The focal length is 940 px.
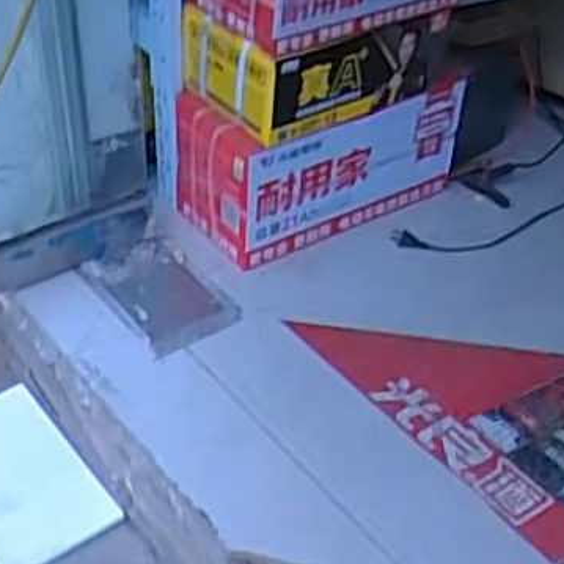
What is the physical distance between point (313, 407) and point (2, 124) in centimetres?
60.0

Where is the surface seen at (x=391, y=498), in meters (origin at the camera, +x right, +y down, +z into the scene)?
(0.123, 0.243, 1.051)

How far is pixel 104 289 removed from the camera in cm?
130.7

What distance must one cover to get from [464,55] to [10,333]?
2.667 ft

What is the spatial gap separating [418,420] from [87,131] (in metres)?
0.67

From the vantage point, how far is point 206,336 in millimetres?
1247

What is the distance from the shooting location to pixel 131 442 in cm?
112.4

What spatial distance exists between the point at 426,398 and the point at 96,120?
0.65 meters

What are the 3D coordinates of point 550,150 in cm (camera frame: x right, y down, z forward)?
(42.6, -20.9, 156.8)

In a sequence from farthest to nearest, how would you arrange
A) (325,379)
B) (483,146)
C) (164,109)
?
(483,146) → (164,109) → (325,379)

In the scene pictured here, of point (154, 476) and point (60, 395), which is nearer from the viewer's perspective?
point (154, 476)

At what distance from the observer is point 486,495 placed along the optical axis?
106.9 cm

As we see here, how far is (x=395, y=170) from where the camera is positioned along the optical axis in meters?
1.43

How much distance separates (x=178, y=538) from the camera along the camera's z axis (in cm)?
108.3

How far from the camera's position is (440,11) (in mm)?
1286

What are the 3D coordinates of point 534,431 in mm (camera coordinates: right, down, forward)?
(299, 179, 1140)

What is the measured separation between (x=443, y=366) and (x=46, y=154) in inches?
25.48

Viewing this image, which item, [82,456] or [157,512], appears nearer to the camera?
[157,512]

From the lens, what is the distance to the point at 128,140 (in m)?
1.43

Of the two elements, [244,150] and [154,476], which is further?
[244,150]

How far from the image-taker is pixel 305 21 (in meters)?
1.17

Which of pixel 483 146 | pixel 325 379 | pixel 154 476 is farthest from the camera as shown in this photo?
pixel 483 146

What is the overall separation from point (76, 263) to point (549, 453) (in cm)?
68.1
